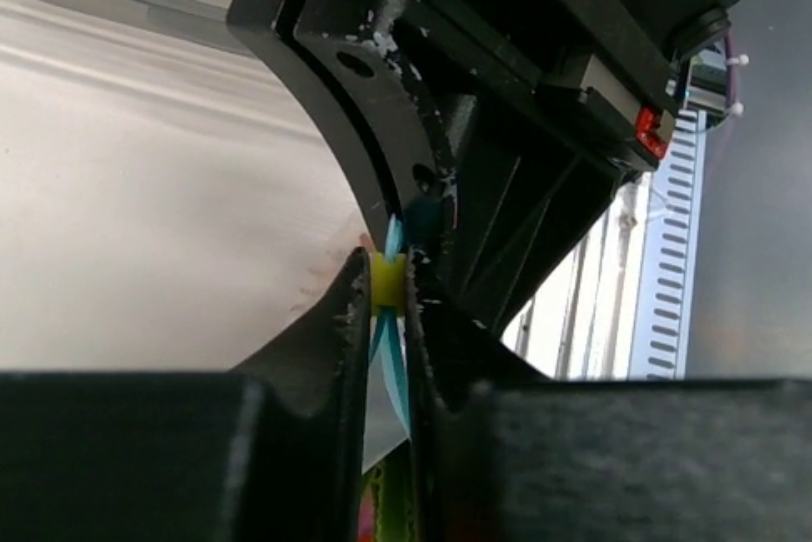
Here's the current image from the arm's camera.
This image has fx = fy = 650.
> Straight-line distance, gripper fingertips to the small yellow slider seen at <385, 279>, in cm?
Approx. 0.9 centimetres.
